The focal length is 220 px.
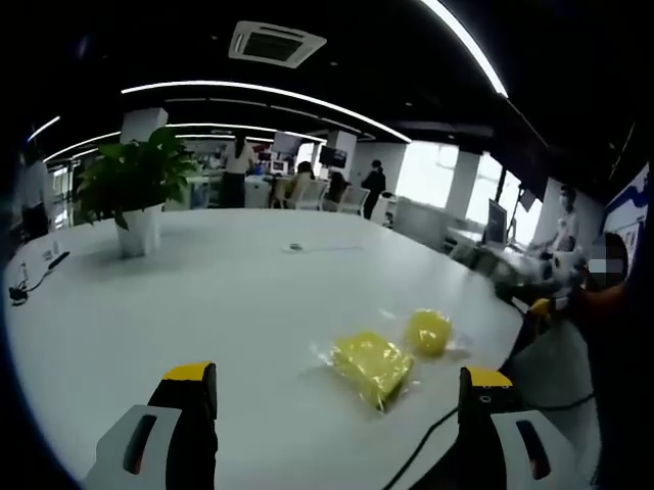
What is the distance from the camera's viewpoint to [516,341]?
1.220 feet

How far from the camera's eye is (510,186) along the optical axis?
3180 millimetres

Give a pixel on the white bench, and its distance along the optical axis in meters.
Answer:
(225, 296), 0.348 meters

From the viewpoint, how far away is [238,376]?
214mm

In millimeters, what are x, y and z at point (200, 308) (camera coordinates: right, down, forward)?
(-227, 69, 300)

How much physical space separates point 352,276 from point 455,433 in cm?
41.4

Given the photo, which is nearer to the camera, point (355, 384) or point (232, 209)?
point (355, 384)

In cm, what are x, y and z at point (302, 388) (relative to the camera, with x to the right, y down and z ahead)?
(-4.1, 14.3, 22.3)

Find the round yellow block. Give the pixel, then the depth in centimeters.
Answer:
[428, 331], 31.2 centimeters

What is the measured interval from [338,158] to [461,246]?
2619mm

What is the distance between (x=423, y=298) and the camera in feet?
1.633

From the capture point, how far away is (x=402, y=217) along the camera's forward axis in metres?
1.691

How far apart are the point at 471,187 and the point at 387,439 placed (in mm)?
5148

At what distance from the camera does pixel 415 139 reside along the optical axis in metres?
4.731

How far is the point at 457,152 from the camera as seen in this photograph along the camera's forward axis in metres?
4.038

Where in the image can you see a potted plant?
(136, 194)

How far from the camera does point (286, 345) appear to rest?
0.283 meters

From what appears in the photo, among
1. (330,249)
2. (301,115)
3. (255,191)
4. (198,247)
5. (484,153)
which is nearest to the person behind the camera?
(198,247)

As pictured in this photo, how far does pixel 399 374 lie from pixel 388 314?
0.616 ft

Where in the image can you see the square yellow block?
[372, 363]

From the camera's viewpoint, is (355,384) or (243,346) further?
(243,346)
